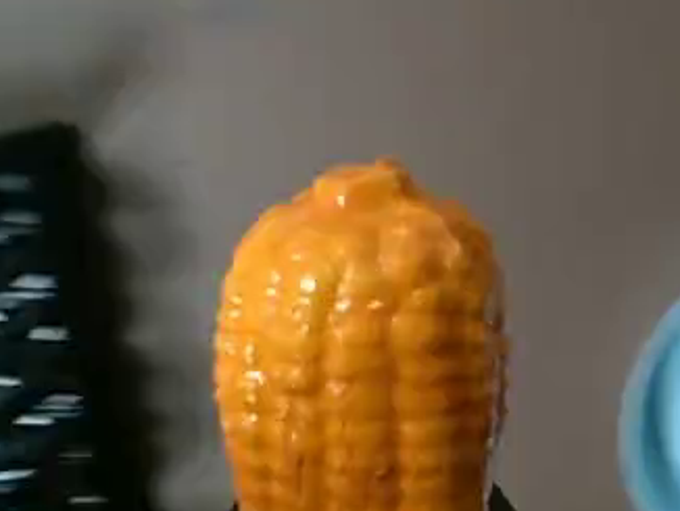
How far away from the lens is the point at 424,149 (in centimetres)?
32.0

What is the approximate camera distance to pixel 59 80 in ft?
1.122

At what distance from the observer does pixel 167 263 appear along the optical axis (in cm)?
35.8

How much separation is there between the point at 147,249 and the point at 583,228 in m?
0.184

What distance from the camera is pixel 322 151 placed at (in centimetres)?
32.8

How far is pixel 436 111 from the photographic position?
0.314 meters

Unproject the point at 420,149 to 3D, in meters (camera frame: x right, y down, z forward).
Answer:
(0.032, -0.043, 0.320)

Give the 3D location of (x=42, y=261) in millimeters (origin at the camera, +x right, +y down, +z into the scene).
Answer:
(-119, 2, 340)

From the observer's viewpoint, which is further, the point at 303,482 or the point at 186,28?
the point at 186,28

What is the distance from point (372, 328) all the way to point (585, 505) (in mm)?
283

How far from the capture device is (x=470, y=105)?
0.311 metres

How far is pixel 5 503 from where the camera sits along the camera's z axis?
36.2 centimetres

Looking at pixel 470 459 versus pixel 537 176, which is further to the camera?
pixel 537 176

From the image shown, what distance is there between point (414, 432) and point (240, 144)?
239mm

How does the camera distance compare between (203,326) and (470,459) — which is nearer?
(470,459)

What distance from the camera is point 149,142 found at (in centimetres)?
34.2

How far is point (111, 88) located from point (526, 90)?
0.168 m

